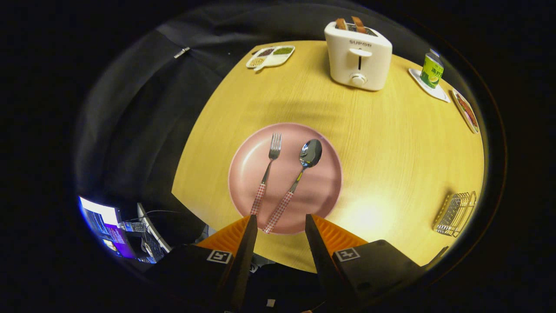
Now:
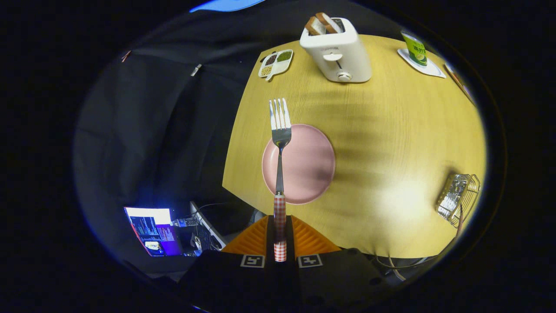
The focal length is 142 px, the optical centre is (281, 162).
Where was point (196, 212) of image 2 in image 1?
[143, 217]
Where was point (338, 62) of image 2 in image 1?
[360, 61]
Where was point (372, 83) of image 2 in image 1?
[382, 94]
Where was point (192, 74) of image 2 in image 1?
[175, 56]
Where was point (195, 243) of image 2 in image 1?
[146, 249]
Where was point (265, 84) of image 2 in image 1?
[251, 75]
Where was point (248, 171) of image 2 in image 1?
[206, 178]
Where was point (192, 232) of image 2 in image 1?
[142, 238]
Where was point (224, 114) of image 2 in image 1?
[191, 107]
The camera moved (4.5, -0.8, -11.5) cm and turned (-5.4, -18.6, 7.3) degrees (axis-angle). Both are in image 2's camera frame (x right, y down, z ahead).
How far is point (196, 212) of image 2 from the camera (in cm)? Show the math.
Same point in image 1: (143, 217)
Lens distortion: too large to triangulate
Depth ≈ 82.6 cm
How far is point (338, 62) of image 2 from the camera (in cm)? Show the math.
Same point in image 1: (360, 61)
Lens distortion: too large to triangulate
Depth ≈ 21.6 cm
